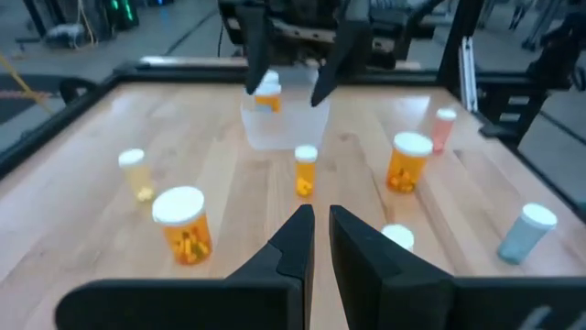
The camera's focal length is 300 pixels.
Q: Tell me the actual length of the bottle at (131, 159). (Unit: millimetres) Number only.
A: 65
